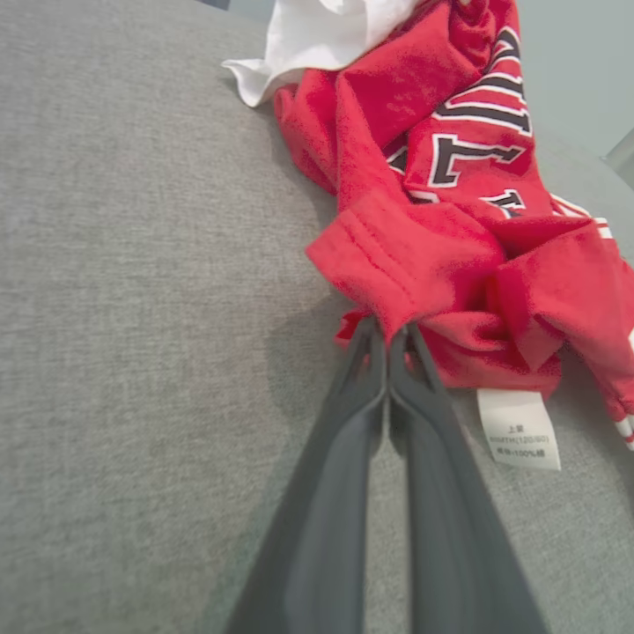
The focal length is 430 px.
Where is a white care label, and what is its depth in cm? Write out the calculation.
Pixel: (518, 429)
Edge pixels: (510, 391), (525, 467)
Span in pixels = sqrt((525 - 510)^2 + (467 - 391)^2) = 77 px
True span: about 2.9 cm
Depth = focal length * true span / span in pixels = 430 * 2.9 / 77 = 16.2 cm
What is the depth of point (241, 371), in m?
0.133
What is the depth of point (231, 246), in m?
0.157
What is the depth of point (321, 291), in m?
0.166
